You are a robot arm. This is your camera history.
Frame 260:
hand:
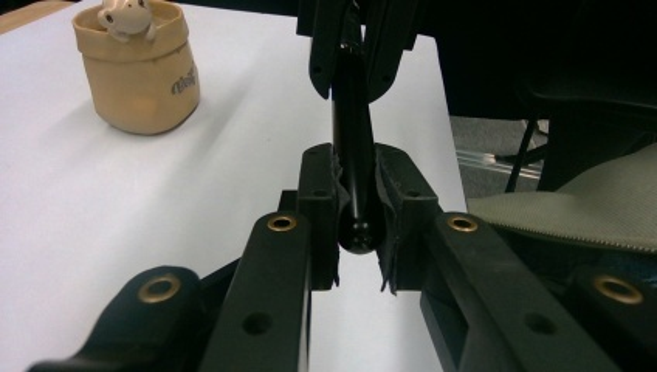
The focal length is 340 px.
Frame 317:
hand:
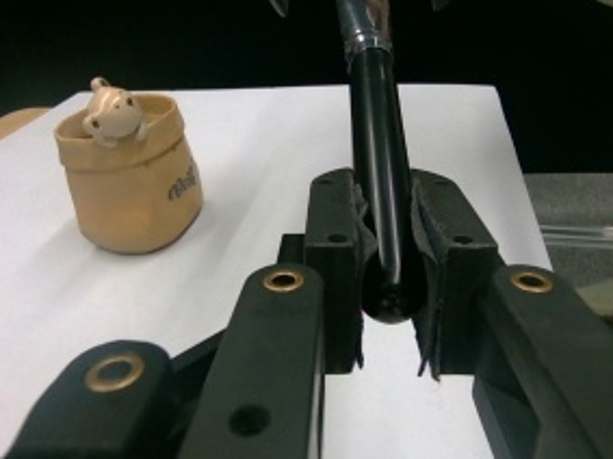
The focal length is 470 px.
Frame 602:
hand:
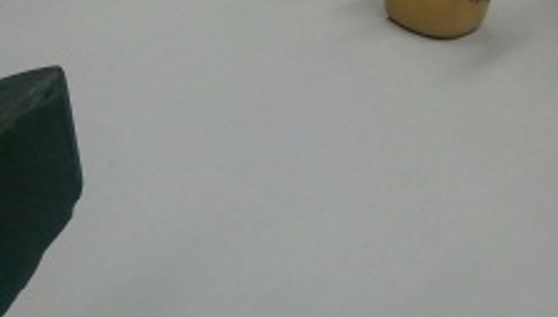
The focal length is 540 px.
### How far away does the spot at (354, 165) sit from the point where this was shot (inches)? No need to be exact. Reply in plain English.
In this image, the depth of the spot at (354, 165) is roughly 10 inches.

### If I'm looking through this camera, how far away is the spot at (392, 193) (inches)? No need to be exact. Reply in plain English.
Judging by eye, the spot at (392, 193) is 9 inches from the camera.

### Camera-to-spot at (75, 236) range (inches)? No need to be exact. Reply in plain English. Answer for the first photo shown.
The depth of the spot at (75, 236) is 8 inches.

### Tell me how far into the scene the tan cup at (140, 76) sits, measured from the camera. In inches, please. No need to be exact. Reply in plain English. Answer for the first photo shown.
Along the camera's viewing axis, the tan cup at (140, 76) is 9 inches out.

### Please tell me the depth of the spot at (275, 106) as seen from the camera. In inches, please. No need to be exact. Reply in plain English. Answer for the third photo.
The camera sees the spot at (275, 106) at a depth of 11 inches.

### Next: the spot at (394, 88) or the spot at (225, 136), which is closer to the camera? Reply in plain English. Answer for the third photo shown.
Looking at the spot at (394, 88) and the spot at (225, 136), the camera sits closer to the spot at (225, 136).

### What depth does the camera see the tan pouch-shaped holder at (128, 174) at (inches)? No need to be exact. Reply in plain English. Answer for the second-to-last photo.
Looking through the camera, the tan pouch-shaped holder at (128, 174) is about 11 inches away.

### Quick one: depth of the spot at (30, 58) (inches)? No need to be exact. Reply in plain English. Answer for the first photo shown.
Seen from the camera, the spot at (30, 58) lies at a depth of 14 inches.

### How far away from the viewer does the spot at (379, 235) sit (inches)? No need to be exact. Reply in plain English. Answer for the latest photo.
Seen from the camera, the spot at (379, 235) lies at a depth of 9 inches.

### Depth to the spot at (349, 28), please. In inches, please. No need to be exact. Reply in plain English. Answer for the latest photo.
The spot at (349, 28) appears at a camera distance of 15 inches.

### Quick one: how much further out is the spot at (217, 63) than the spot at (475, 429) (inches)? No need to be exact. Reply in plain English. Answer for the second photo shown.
Measured from the camera, the spot at (217, 63) sits behind the spot at (475, 429) by 28 inches.

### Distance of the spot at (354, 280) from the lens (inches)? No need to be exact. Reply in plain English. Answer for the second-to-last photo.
The camera is separated from the spot at (354, 280) by 3 inches.

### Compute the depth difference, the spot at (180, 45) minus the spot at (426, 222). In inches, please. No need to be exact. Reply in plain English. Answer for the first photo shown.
The spot at (180, 45) sits deeper in the scene than the spot at (426, 222), by 7 inches.

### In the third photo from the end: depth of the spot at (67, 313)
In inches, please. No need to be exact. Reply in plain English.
The estimated depth of the spot at (67, 313) from the camera is 6 inches.

